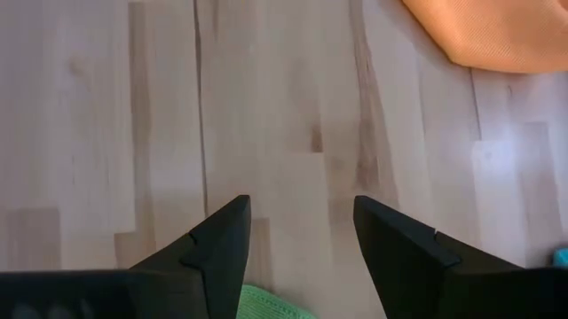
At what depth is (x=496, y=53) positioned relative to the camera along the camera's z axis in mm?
235

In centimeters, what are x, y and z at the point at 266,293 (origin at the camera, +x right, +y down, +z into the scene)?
(-1.1, 9.0, 19.2)

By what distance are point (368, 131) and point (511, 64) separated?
135mm

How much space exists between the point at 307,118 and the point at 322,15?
0.273 feet

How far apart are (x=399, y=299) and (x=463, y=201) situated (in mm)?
200

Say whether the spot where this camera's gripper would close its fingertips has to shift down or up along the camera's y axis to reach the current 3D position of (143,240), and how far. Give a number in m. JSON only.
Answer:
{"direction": "down", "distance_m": 0.034}

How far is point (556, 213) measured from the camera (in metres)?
0.255

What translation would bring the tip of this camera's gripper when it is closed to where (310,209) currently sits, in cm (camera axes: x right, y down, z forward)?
(0.9, 1.8, 10.0)

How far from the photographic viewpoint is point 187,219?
192 mm

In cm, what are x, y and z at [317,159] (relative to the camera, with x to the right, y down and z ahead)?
(2.5, 0.0, 21.4)

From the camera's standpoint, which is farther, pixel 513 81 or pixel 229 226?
pixel 513 81

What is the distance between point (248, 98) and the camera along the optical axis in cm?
20.7

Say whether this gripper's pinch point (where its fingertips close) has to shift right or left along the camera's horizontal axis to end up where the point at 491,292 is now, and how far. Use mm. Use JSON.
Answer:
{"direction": "right", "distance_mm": 25}

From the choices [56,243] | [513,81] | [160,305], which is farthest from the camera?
[513,81]

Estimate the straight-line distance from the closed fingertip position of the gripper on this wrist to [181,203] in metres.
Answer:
0.114

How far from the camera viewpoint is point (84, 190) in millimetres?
180

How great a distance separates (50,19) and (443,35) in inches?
11.28

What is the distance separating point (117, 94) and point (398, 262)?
0.192 meters

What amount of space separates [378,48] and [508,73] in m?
0.128

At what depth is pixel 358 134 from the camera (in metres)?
0.222

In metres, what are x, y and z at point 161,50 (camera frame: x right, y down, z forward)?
(-0.083, -0.074, 0.197)

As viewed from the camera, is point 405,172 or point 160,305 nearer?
point 160,305

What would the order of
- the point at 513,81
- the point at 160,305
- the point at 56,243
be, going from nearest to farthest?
the point at 160,305 < the point at 56,243 < the point at 513,81

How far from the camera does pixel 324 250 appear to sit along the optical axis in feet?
0.687

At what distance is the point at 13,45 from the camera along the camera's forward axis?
178 millimetres

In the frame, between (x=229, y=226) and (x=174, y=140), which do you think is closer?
(x=229, y=226)

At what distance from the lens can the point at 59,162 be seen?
0.179 metres
